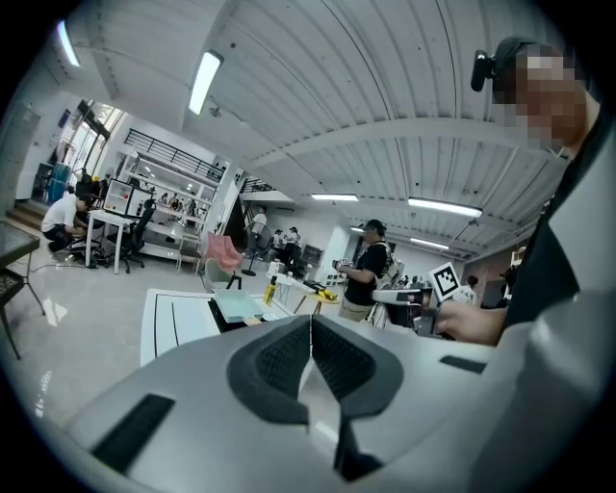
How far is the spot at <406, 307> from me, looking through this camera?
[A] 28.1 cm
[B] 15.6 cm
A
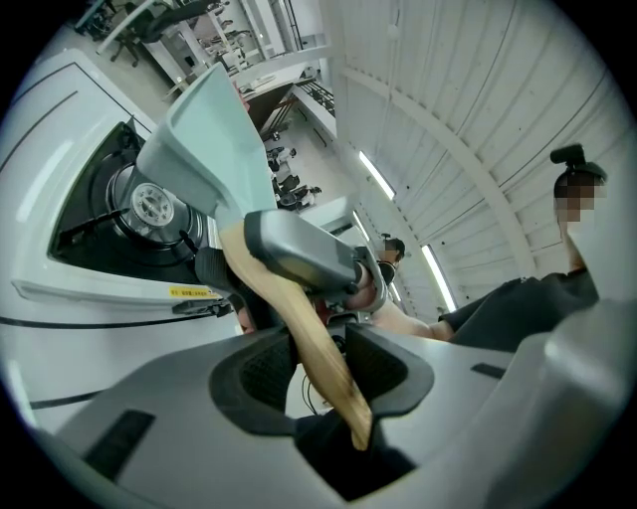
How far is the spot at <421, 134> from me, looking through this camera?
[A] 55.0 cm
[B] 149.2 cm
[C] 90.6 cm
B
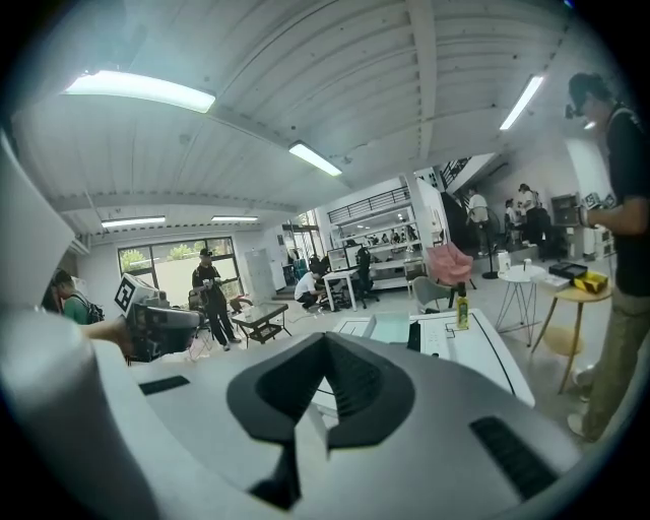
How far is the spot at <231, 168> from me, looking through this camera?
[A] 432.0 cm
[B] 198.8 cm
B
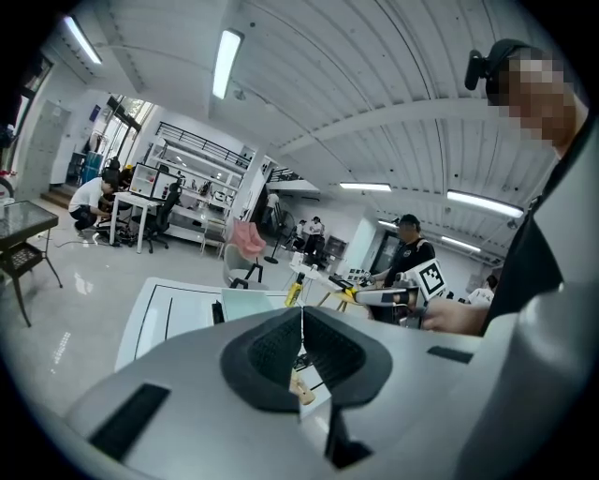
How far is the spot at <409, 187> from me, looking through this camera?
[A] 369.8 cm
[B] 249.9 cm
B
